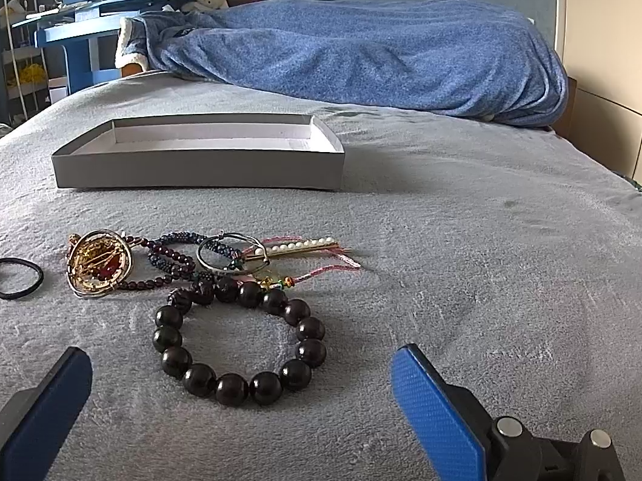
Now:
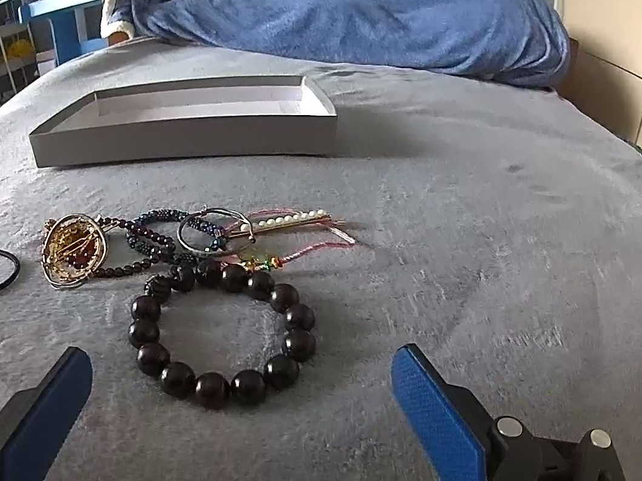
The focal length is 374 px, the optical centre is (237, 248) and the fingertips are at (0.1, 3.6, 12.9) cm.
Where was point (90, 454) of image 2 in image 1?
[114, 445]
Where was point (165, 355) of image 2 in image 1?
[188, 359]
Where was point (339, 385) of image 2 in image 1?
[347, 388]
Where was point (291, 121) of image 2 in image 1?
[301, 157]
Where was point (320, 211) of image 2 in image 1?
[328, 239]
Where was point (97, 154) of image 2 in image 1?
[116, 178]
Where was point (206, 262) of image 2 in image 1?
[224, 280]
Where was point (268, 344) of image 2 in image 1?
[282, 352]
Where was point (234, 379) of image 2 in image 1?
[253, 380]
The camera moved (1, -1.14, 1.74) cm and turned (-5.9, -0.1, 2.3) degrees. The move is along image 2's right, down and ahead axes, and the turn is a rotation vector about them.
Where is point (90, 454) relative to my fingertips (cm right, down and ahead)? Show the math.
Match in image 1: (114, 445)
Lens distortion: too large to triangulate
Depth ≈ 11.8 cm
Right of the camera ≈ -5.6 cm
Down from the camera ≈ 7.8 cm
Offset = (right, down, depth) - fingertips = (-5.6, 7.8, 11.8) - (0.1, 3.6, 12.9) = (-5.7, 4.2, -1.1) cm
If I closed now, would that point be between the fingertips? no
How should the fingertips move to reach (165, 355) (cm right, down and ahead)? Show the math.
Match in image 1: (188, 359)
Lens distortion: small
Corrected for the turn = (188, 359) rotated by (5.9, 0.1, -2.3) degrees = (193, 320)
Disparity in y = 320 - 355 = -35 px
Pixels from centre = 320 - 248 = 72 px
Depth = (focal length × move down - pixels from centre × move ahead) / disparity = (374 × (-1.14) - 72 × 1.74) / (-35) = (-426.36 - 125.28) / (-35) = -551.64 / (-35) = 15.8 cm
Right of the camera ≈ -3.2 cm
Down from the camera ≈ 4.7 cm
Offset = (right, down, depth) - fingertips = (-3.2, 4.7, 15.8) - (0.1, 3.6, 12.9) = (-3.3, 1.1, 2.9) cm
If I closed now, would that point be between the fingertips? no
